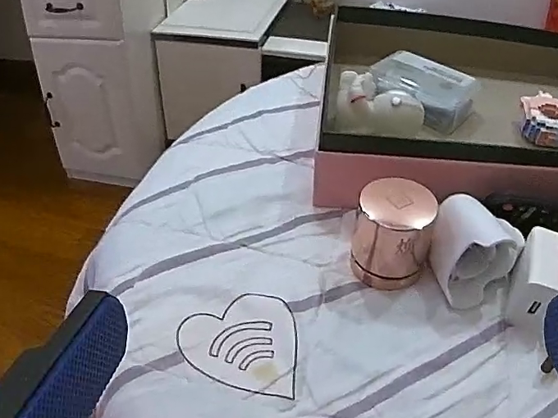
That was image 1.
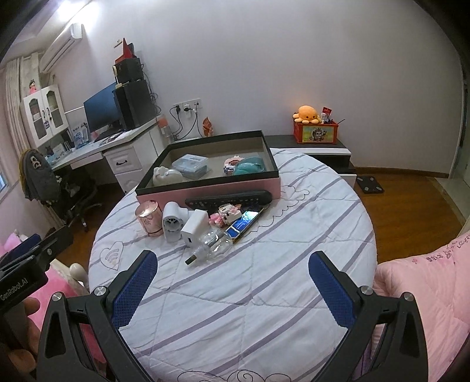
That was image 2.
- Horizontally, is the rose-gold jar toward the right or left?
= left
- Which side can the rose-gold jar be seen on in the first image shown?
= right
